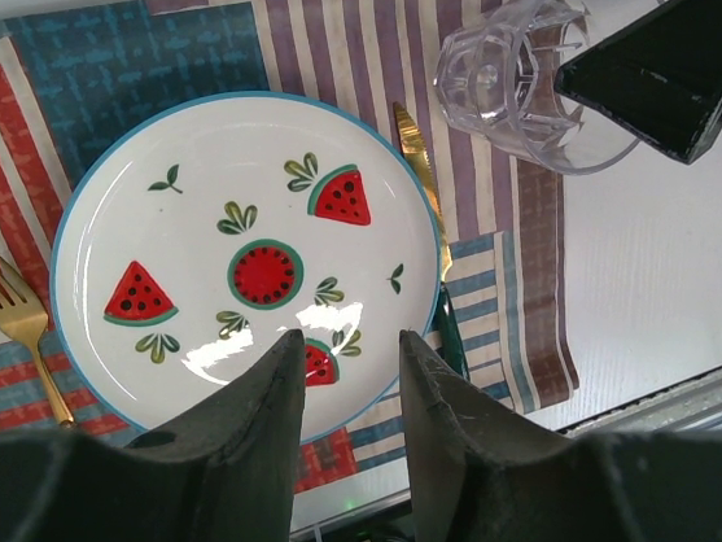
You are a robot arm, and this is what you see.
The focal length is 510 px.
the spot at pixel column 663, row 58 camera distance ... 20.0 centimeters
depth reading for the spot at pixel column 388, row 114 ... 28.1 centimeters
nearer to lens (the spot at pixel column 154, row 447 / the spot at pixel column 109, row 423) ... the spot at pixel column 154, row 447
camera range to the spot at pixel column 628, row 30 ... 20.8 centimeters
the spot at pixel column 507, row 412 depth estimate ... 8.7 centimeters
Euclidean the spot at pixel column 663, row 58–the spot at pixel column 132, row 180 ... 23.6 centimeters
